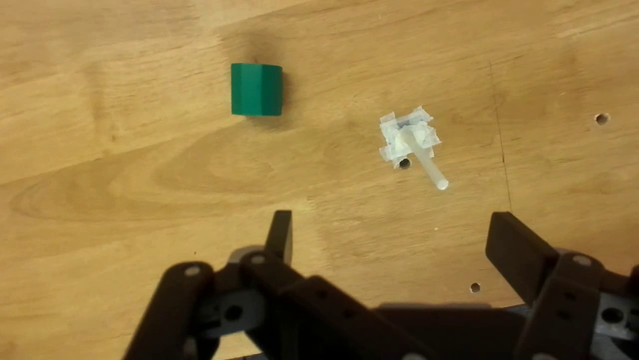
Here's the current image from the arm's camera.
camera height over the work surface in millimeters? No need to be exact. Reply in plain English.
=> The lens's height over the work surface is 311 millimeters.
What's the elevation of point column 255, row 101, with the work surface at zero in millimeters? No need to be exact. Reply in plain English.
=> Measured up from the work surface, point column 255, row 101 is at 38 millimeters.
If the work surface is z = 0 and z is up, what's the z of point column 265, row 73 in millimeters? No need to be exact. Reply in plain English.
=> Relative to the work surface, the height of point column 265, row 73 is 36 millimeters.
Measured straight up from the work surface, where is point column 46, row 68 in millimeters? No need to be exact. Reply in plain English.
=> Relative to the work surface, the height of point column 46, row 68 is 0 millimeters.
